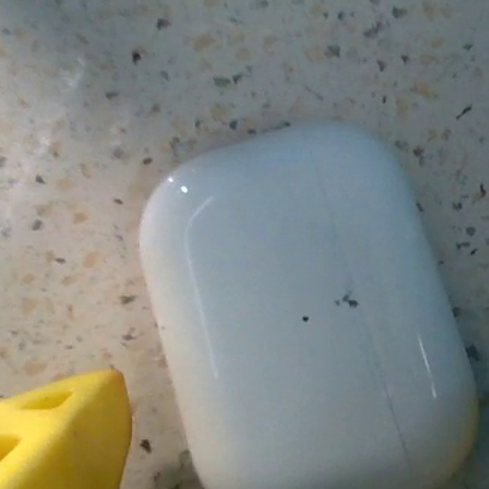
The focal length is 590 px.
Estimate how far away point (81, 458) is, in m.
0.07
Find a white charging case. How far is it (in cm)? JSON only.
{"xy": [317, 359], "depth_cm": 9.1}
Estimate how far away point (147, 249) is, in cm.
9.8
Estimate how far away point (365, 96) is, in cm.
11.3
